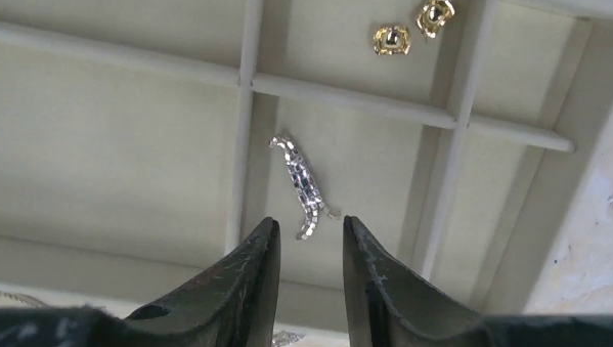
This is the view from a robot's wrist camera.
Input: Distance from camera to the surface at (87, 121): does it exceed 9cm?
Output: yes
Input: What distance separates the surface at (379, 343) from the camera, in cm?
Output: 6.5
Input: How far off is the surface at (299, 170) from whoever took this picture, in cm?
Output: 16.8
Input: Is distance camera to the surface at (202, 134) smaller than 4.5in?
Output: no
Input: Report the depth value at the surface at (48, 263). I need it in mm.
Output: 169
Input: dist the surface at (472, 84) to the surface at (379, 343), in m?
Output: 0.102
